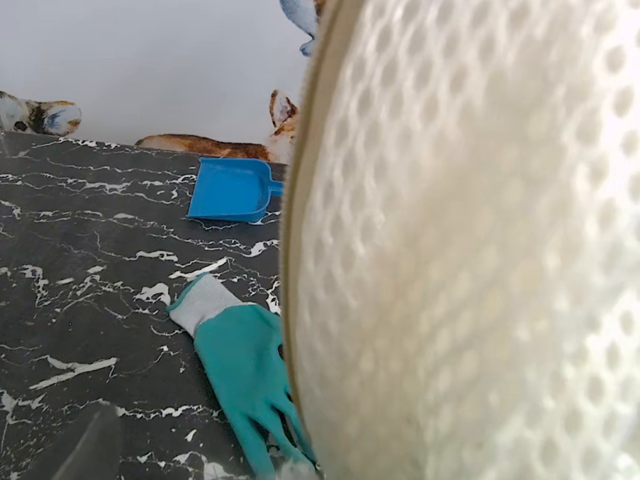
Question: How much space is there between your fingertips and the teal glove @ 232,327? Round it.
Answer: Close to 37 centimeters.

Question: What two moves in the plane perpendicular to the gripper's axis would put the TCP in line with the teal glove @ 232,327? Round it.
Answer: Shift 4 centimeters left and 24 centimeters down.

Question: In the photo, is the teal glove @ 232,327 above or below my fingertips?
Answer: In the photo, the teal glove @ 232,327 is above the fingertips.

